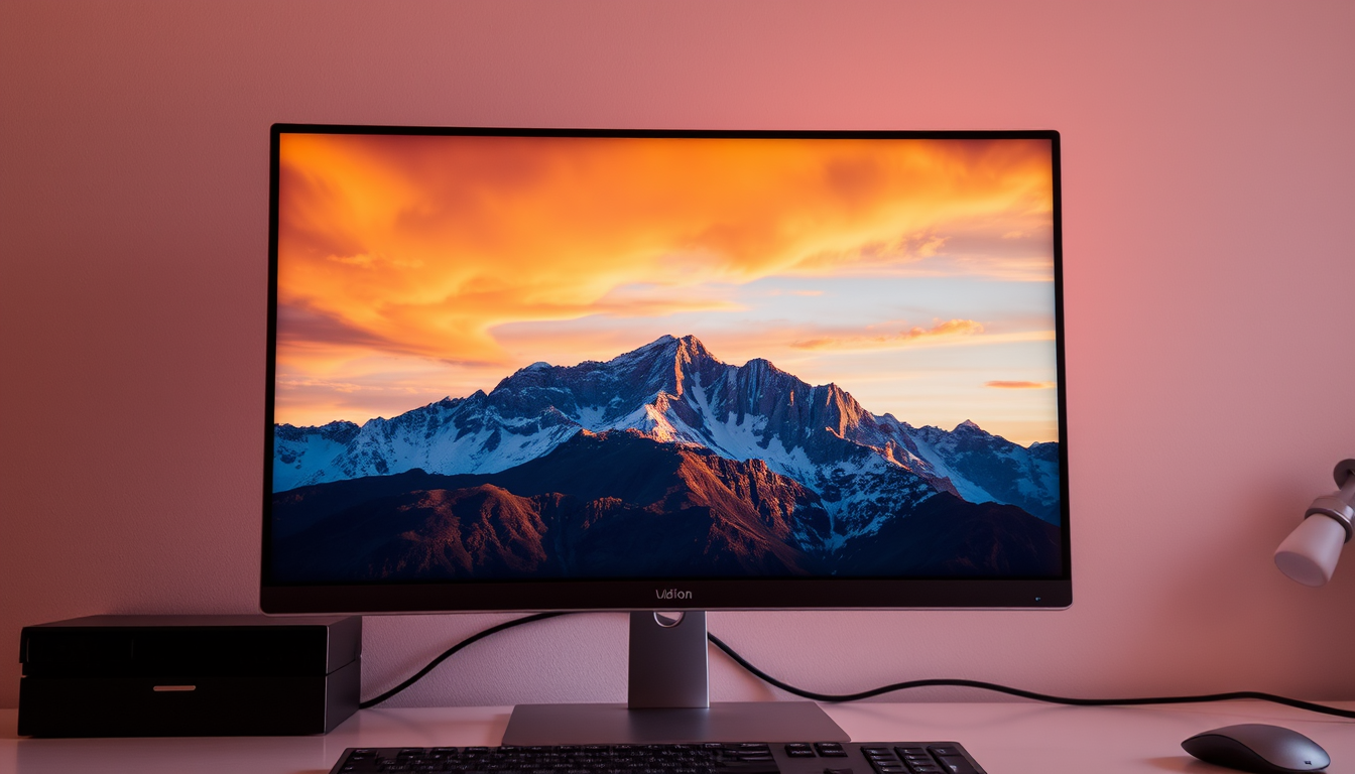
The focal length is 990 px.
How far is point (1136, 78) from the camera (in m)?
1.004
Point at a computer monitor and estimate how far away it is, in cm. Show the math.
Pixel: (662, 374)
Opposite edges: (272, 369), (1059, 374)
Size in the image = √((1059 − 272)² + (374 − 369)²) = 787 px
Actual size ≈ 60.2 cm
Depth = focal length × actual size / size in the image = 990 × 60.2 / 787 = 75.7 cm
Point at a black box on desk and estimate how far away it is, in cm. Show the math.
Pixel: (188, 675)
Opposite edges: (19, 680), (361, 672)
Size in the image = √((361 − 19)² + (680 − 672)²) = 342 px
Actual size ≈ 26.2 cm
Depth = focal length × actual size / size in the image = 990 × 26.2 / 342 = 75.8 cm
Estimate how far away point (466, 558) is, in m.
0.741
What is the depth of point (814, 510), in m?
0.756
